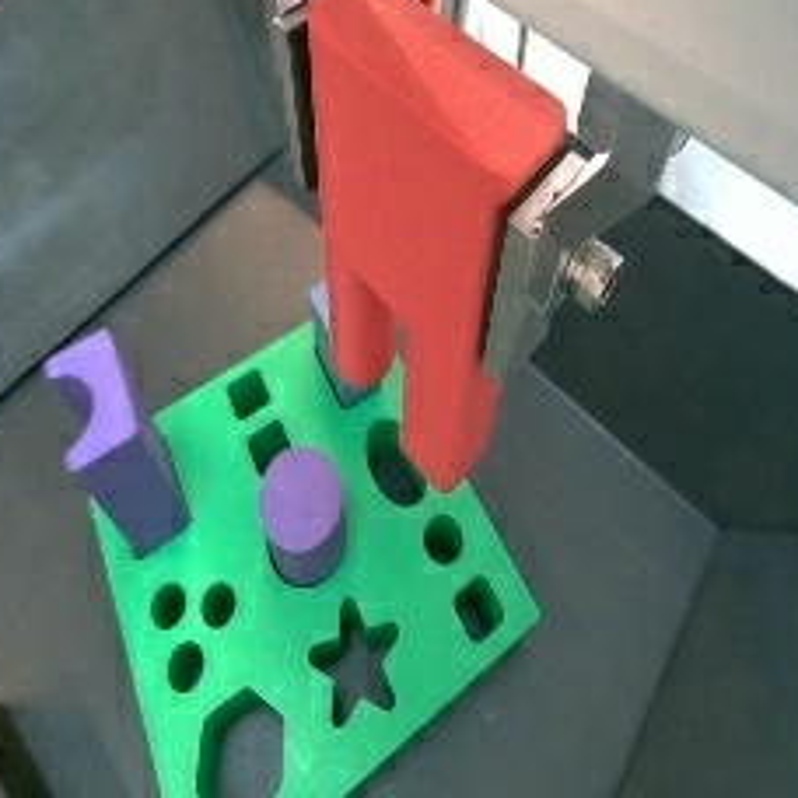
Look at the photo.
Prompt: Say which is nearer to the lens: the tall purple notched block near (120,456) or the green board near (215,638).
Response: The tall purple notched block sits closer.

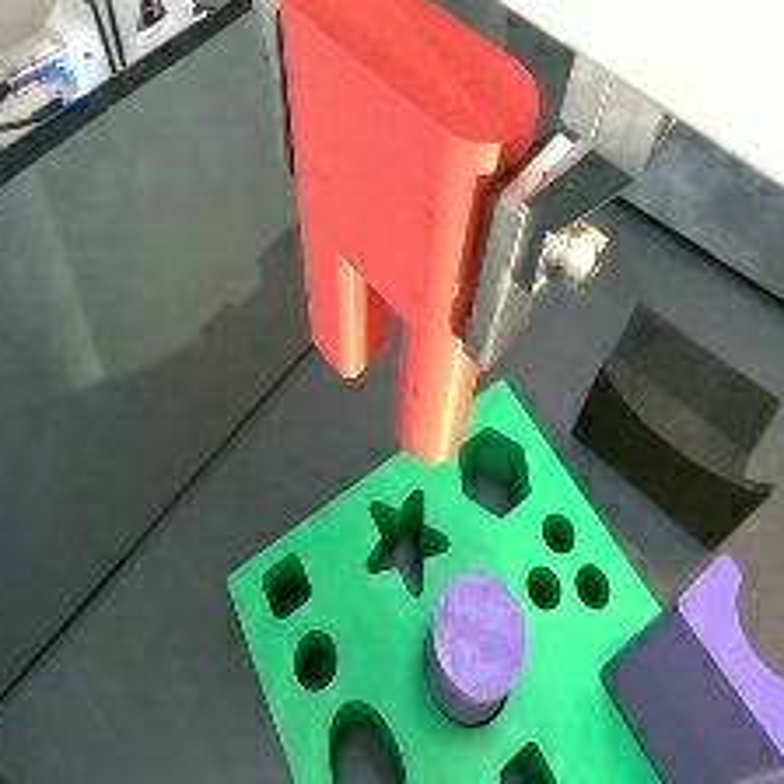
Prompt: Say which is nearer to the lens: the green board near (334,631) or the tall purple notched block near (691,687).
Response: The tall purple notched block sits closer.

